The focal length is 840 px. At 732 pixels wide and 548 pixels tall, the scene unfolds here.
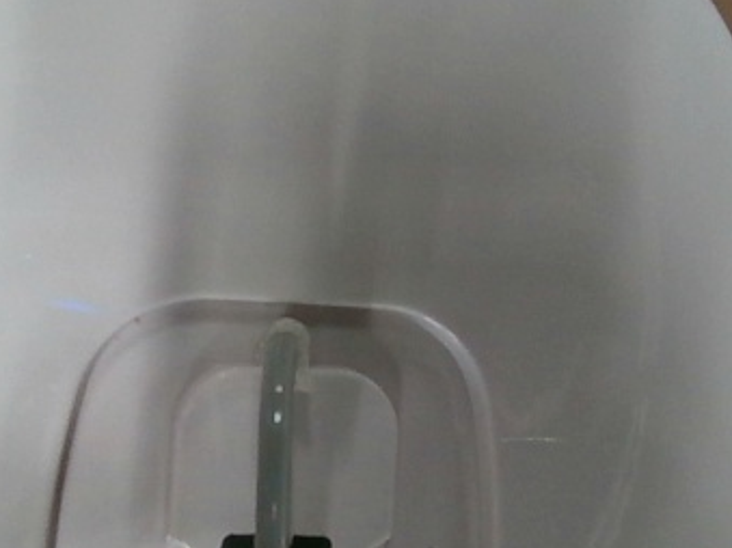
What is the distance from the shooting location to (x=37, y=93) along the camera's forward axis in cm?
18.8

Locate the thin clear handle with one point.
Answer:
(277, 460)

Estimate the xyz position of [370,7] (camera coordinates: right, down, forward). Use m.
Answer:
(0.001, -0.065, 0.205)

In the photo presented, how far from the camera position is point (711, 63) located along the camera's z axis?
21.8cm

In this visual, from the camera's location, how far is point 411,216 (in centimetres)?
21.0

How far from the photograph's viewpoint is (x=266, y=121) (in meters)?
0.202

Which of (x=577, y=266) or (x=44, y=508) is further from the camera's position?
(x=577, y=266)

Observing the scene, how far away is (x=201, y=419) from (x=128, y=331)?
0.027 meters

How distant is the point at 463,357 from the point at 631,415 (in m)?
0.045

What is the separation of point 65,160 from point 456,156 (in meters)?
0.095

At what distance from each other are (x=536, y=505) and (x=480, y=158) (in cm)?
8.9

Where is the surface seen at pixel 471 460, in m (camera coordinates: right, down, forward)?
(0.026, 0.047, 0.211)

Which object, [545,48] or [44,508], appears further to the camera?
[545,48]

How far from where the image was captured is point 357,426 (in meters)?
0.205

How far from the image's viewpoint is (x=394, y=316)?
21.0 cm

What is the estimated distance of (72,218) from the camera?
191 mm

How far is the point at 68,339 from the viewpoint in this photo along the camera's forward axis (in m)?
0.190
